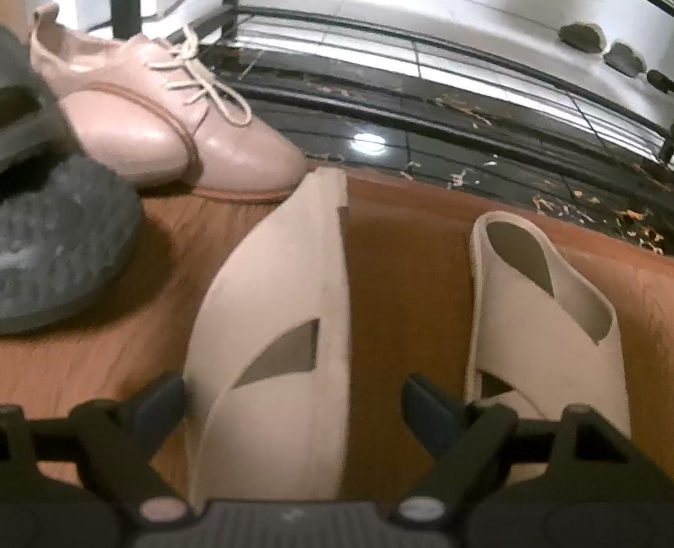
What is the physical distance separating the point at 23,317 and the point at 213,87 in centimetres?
20.6

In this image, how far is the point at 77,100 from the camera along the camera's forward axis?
0.744ft

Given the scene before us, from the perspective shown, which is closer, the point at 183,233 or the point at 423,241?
the point at 183,233

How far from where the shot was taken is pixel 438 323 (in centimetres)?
26.2

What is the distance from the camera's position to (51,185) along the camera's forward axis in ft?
0.57

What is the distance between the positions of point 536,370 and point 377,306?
104 mm

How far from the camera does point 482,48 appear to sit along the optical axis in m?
0.80

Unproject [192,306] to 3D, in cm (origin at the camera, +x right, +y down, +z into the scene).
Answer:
(-8.1, 1.8, 23.8)

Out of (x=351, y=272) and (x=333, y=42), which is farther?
(x=333, y=42)

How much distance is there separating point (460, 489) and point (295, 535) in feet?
0.10

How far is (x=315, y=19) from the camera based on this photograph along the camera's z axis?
0.54 m

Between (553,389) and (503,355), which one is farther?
(503,355)

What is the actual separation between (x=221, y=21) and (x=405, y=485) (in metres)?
0.56

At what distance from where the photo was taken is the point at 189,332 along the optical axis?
226mm

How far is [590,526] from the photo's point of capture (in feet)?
0.17

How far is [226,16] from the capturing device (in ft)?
1.67

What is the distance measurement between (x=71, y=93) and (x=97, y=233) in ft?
0.49

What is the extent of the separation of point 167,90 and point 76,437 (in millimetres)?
242

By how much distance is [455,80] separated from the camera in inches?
23.02

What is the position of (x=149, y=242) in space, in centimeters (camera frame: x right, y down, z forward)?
(-12.1, -2.0, 26.4)

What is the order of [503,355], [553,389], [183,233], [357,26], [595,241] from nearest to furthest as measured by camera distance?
[553,389], [503,355], [183,233], [595,241], [357,26]

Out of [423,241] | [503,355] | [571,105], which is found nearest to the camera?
[503,355]

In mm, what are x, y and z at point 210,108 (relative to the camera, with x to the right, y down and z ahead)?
(-84, -114, 274)
